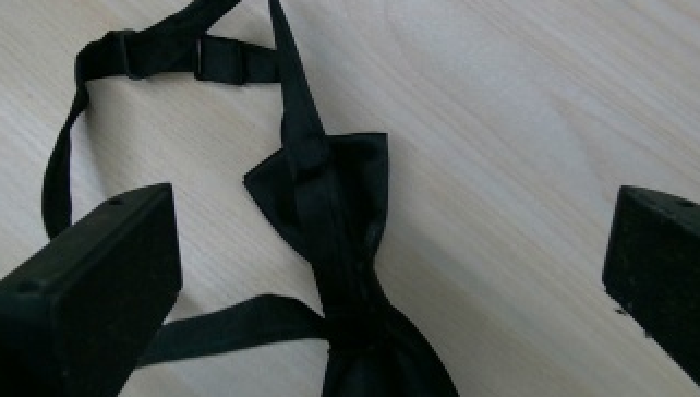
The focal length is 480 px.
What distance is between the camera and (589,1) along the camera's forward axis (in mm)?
158

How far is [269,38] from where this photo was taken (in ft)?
0.534

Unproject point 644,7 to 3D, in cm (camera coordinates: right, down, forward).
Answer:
(10.1, -6.5, 15.8)

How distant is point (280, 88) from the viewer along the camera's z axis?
16.2cm

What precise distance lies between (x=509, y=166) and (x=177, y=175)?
11.3 cm

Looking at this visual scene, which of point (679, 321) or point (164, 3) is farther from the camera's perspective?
point (164, 3)

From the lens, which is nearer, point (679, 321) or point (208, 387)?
point (679, 321)

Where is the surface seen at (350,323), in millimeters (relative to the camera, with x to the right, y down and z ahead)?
(0, 39, 152)

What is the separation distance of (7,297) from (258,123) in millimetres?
112

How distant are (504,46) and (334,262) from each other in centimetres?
9.3

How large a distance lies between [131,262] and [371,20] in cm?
11.9

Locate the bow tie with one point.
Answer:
(326, 208)

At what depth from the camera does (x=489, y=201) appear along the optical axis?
15.8 centimetres

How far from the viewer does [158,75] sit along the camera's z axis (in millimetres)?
164

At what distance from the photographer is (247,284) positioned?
0.161 metres

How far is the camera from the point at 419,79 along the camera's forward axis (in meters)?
0.160

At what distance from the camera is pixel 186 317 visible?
0.162 meters
